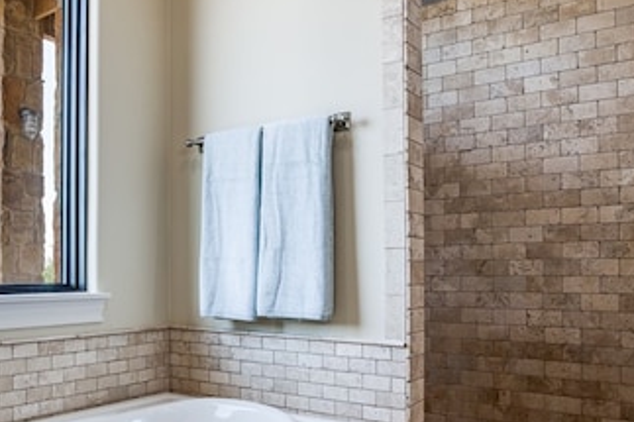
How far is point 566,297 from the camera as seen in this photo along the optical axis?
127 inches

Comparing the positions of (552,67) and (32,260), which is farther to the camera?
(552,67)

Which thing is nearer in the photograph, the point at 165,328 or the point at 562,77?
the point at 165,328

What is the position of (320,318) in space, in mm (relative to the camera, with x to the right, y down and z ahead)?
(9, 413, 2381)

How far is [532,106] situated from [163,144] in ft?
6.02

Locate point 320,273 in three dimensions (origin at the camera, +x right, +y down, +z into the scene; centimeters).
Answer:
(1, 24, 240)

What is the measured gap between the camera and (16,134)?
8.16 ft

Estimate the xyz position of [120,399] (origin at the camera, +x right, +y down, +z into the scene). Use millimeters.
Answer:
(-837, 802, 2536)

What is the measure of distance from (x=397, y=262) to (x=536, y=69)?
5.13ft

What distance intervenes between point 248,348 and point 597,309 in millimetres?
1694

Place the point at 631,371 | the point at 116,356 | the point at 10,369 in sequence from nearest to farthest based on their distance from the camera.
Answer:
the point at 10,369, the point at 116,356, the point at 631,371

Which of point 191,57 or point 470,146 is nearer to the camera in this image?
point 191,57

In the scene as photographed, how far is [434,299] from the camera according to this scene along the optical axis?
139 inches

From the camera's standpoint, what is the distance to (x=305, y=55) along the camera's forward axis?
8.63 ft

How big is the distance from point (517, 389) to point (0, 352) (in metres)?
2.49

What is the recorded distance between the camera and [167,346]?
9.22 feet

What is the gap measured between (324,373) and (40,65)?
68.0 inches

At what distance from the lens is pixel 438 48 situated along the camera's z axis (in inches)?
145

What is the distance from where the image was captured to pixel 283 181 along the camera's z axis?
2.50 meters

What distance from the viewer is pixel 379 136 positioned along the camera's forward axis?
243cm

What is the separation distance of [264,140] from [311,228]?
0.43 metres

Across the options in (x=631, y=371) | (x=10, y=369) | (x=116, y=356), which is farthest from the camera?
(x=631, y=371)

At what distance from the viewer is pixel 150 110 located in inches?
113
